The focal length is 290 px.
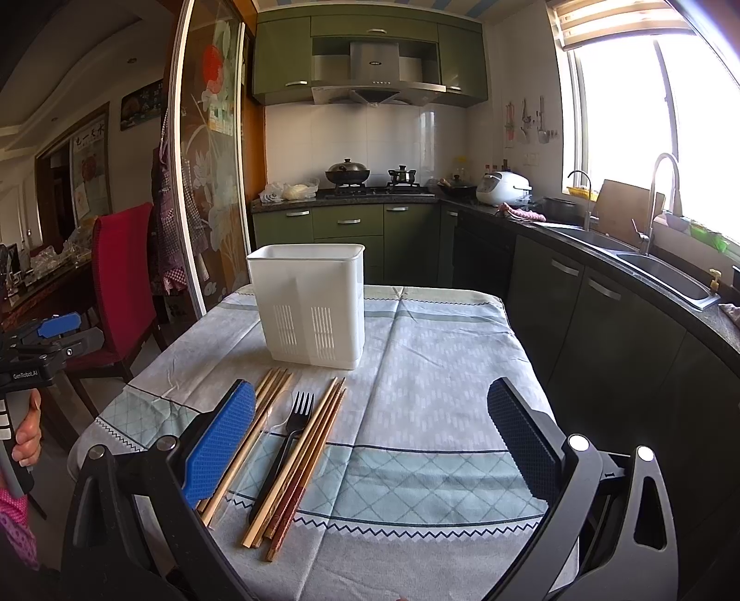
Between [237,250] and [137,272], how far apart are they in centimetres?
65.0

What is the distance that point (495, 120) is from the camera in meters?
1.680

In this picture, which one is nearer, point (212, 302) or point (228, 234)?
point (212, 302)

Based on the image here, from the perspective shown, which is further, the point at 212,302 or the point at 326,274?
the point at 212,302

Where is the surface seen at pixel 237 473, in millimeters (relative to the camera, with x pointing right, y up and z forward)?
(-130, -169, 228)

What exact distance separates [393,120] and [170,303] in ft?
7.598

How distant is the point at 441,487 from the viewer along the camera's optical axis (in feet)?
0.717

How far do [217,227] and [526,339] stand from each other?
1.482m

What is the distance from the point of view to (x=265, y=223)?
68.28 inches

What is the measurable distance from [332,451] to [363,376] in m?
0.124

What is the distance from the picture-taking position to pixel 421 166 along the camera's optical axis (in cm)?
218.3

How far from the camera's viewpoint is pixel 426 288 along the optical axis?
0.613 m

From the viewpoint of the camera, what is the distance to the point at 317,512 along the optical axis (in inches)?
7.81

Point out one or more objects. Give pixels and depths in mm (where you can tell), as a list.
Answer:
- grey-green patterned cloth [440, 370]: 374 mm
- black fork [289, 435]: 277 mm
- white slotted utensil holder [312, 303]: 338 mm
- sink counter [648, 263]

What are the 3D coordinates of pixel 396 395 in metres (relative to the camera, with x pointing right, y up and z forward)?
(0.035, -0.109, 0.332)

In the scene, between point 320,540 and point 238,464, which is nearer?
point 320,540

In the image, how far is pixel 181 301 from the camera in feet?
6.084

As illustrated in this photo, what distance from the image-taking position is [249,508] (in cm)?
19.5
